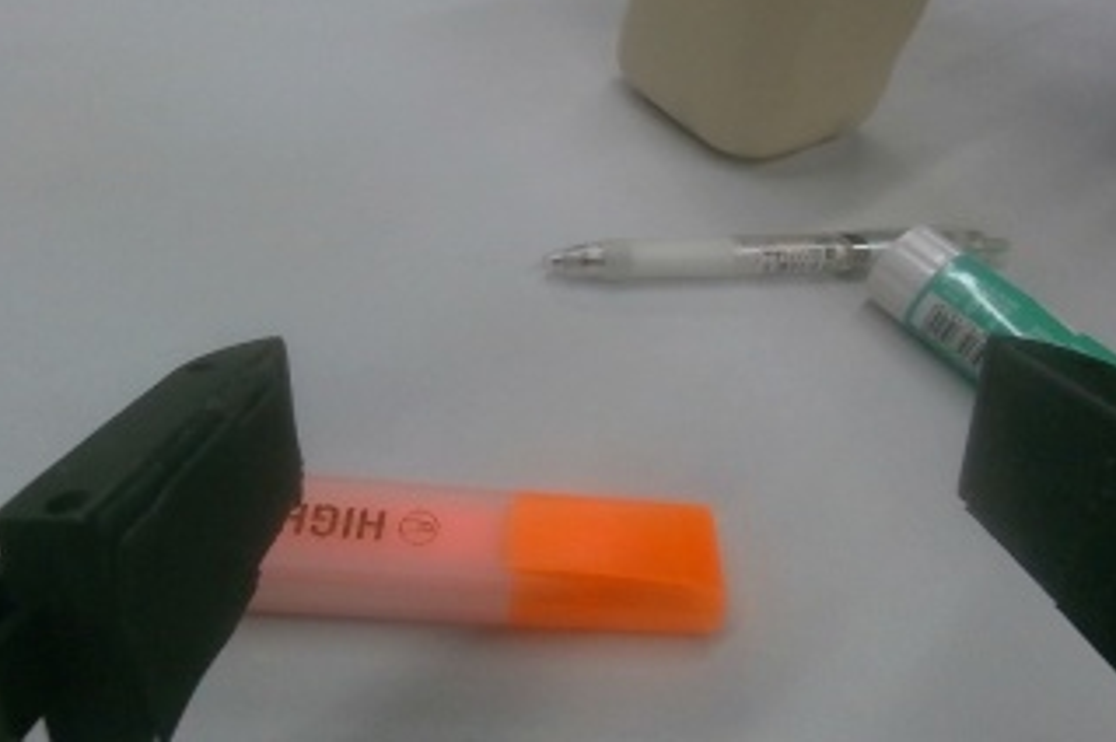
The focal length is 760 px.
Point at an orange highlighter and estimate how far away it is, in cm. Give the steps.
Position in the image: (393, 551)
Edges: (487, 625), (494, 492)
Size in pixels = √((494 - 487)² + (625 - 492)²) = 133 px
Real size ≈ 2.4 cm
Distance = focal length × real size / size in pixels = 760 × 2.4 / 133 = 13.7 cm
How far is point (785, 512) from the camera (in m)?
0.168
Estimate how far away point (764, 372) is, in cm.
19.8
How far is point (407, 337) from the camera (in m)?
0.191
